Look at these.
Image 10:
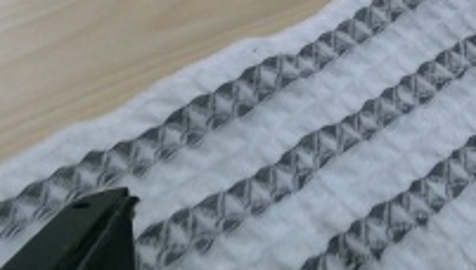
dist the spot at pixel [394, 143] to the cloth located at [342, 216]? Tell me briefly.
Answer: Best guess: 3.7 centimeters.
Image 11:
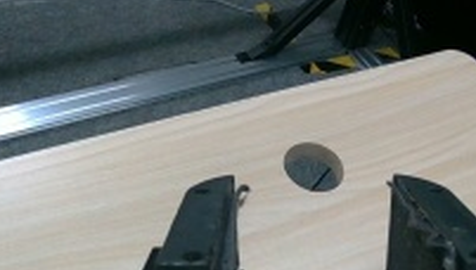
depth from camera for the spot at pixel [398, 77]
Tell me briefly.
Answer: Looks like 50.1 centimeters.
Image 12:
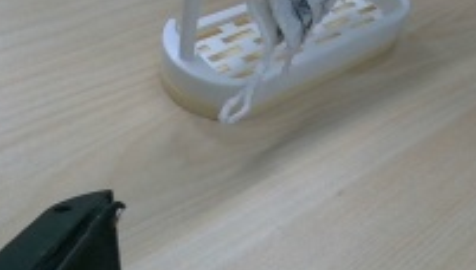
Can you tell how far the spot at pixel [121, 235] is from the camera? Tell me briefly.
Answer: 21.4 centimeters, roughly.
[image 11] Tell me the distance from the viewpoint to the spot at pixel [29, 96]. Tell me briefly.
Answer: Somewhere near 127.5 centimeters.
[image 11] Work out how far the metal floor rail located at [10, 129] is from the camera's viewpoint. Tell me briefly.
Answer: It's 118.7 centimeters away.
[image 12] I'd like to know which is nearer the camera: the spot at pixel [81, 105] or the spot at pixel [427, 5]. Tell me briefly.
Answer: Closer: the spot at pixel [81, 105]
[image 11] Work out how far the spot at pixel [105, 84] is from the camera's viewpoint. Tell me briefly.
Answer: I'd say 133.8 centimeters.
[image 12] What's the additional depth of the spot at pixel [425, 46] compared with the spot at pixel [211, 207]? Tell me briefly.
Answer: Looks like 10.9 centimeters.
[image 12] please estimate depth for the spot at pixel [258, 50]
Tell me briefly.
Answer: Maybe 28.9 centimeters.
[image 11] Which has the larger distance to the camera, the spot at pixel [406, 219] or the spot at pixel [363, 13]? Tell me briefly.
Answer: Probably the spot at pixel [363, 13].
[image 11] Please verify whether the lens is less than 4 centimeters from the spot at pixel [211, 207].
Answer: no
